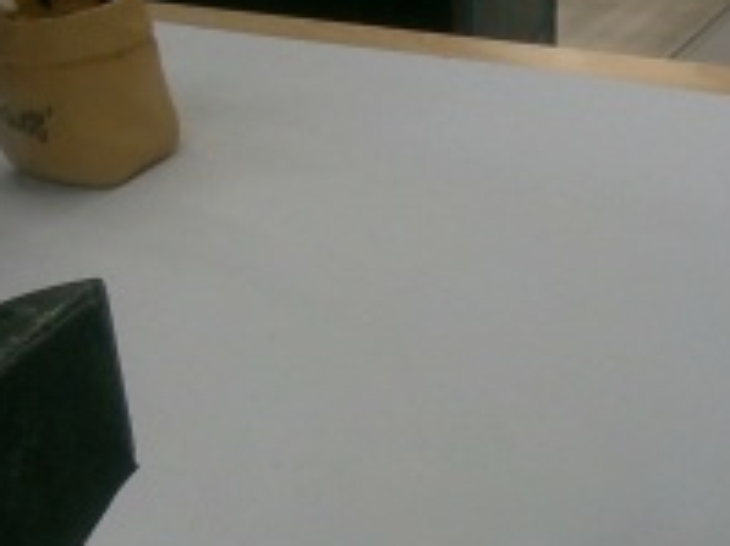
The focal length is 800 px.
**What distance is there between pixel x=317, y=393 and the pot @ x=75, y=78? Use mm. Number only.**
197

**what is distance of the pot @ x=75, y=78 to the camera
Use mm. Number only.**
361

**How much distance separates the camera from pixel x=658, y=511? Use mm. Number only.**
188

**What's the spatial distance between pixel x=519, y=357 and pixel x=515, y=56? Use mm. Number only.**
348

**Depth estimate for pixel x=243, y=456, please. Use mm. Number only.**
228

